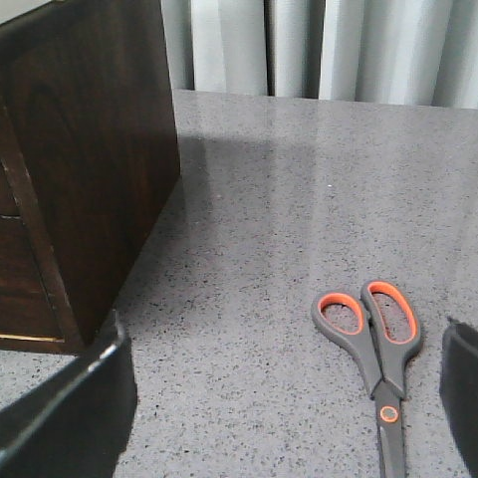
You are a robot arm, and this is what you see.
Question: Along the approach direction, how far must the gripper still advance to reach the scissors?
Answer: Close to 17.9 centimeters.

Question: Horizontally speaking, is the scissors right of the tool tip?
Answer: Yes

